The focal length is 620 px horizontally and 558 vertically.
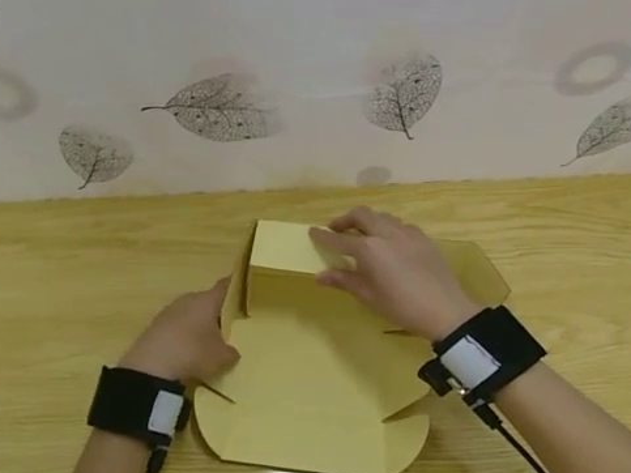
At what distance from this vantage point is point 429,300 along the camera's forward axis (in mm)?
475

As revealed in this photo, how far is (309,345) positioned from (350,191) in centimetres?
23.9

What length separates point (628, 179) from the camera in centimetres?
79.9

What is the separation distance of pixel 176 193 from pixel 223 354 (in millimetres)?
275

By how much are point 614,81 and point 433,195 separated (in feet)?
0.739

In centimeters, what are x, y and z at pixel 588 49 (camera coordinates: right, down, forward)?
(26.3, -20.2, 63.2)

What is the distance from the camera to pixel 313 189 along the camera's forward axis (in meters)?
0.754

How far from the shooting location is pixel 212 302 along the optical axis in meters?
0.538

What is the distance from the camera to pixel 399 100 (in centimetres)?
63.6

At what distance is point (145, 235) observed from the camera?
687 mm

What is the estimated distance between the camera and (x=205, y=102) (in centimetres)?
60.8

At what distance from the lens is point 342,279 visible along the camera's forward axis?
1.792ft

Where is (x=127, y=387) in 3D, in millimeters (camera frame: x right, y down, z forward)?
(-142, 127, 455)

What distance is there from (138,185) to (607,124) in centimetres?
53.8

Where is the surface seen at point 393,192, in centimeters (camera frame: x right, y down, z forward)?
(9.3, -5.9, 76.2)

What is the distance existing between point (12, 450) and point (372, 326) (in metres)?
0.361

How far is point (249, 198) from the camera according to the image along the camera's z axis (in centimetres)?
74.2
